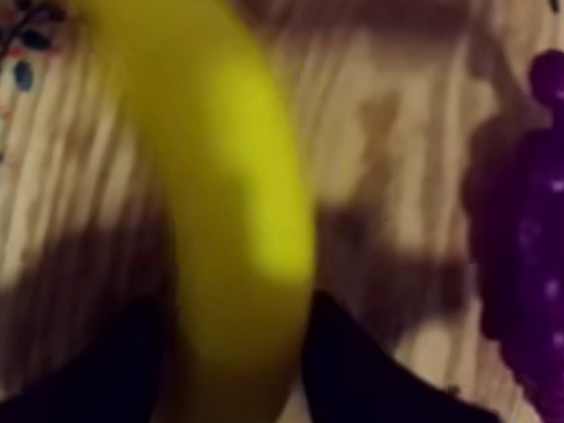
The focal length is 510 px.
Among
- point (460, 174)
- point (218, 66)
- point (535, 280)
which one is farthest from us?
point (460, 174)

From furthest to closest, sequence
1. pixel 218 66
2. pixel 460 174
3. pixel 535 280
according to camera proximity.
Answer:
pixel 460 174 > pixel 535 280 > pixel 218 66

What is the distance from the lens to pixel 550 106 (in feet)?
0.373

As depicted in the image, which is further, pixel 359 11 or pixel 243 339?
pixel 359 11

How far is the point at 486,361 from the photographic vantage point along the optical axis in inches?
6.46

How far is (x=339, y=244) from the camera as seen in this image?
0.471 feet

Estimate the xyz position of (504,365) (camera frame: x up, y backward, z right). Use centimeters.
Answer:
(-5.5, -16.6, 8.1)

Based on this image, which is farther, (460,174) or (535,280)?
(460,174)

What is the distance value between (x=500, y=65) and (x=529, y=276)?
65mm

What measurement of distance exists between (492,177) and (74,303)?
122mm

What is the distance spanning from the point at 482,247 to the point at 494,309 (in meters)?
0.020

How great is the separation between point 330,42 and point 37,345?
0.114 metres

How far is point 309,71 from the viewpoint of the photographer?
13.2 centimetres

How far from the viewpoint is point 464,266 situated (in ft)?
0.507

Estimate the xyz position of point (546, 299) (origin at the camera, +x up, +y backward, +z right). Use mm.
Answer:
(-23, -123, 71)

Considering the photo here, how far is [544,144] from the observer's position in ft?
0.400

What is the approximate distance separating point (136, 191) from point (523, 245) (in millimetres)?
102

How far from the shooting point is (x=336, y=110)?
136 mm

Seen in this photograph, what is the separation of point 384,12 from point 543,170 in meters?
0.061

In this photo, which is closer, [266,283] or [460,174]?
[266,283]

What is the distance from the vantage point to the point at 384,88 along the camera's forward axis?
138 mm

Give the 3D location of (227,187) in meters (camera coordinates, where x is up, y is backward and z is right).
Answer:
(0.005, -0.103, -0.011)

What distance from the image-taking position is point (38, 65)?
0.111 metres
